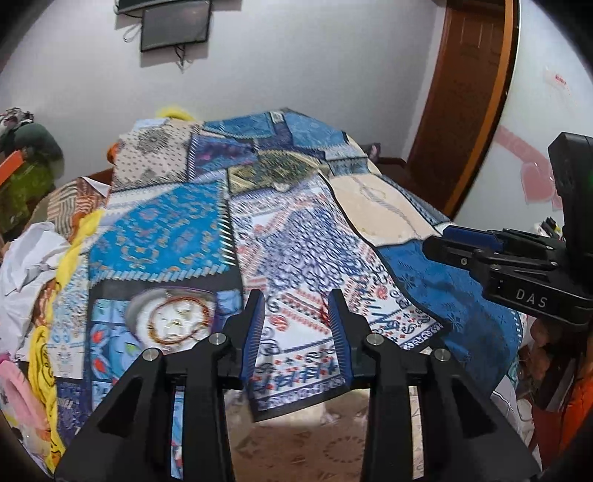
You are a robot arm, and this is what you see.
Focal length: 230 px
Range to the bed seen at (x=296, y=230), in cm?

Looks like 26.5 cm.

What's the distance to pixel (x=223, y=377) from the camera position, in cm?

6.1 cm from the camera.

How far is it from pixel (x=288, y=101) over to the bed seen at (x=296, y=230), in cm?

approx 142.8 cm

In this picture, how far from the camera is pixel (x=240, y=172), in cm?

I'd say 46.3 cm.

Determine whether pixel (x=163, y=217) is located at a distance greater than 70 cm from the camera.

No

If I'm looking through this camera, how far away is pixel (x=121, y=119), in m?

Roughly 0.942 m from the viewpoint.

